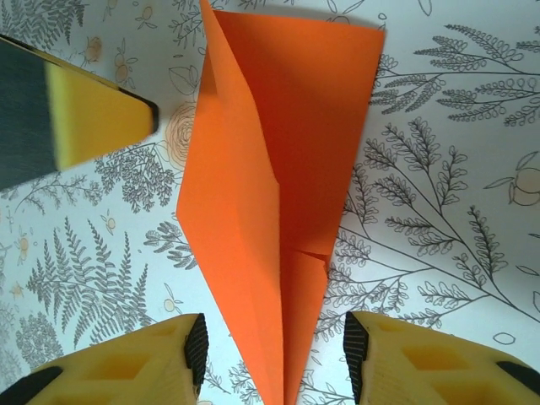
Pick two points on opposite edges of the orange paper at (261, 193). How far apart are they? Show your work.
True size ≈ 16.5 cm
Endpoints: (236, 341), (292, 18)
Apparent size = √((292 - 236)² + (341 - 18)²) = 328 px
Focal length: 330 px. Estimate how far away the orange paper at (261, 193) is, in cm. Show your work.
Distance from the camera = focal length × true size / apparent size = 330 × 16.5 / 328 = 16.6 cm
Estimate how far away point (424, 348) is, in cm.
7.1
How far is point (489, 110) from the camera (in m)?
0.12
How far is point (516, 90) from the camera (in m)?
0.12
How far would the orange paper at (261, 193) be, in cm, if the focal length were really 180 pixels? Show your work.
Distance from the camera = focal length × true size / apparent size = 180 × 16.5 / 328 = 9.1 cm
